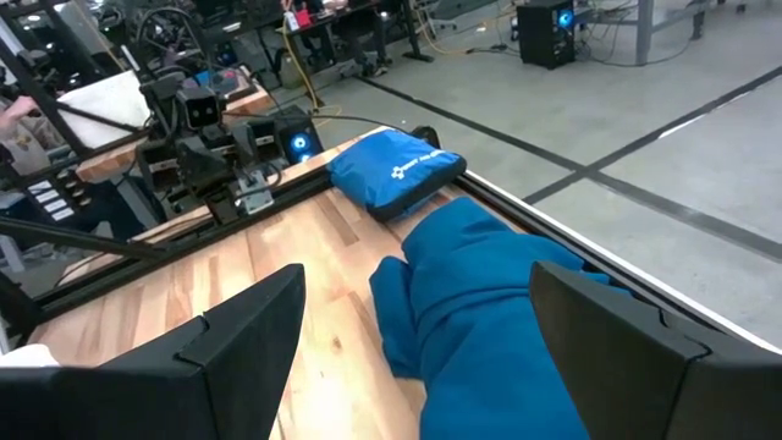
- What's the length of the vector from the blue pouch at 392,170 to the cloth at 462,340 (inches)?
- 12.8 in
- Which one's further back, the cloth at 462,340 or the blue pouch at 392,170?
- the blue pouch
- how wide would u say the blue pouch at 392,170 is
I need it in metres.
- 0.149 m
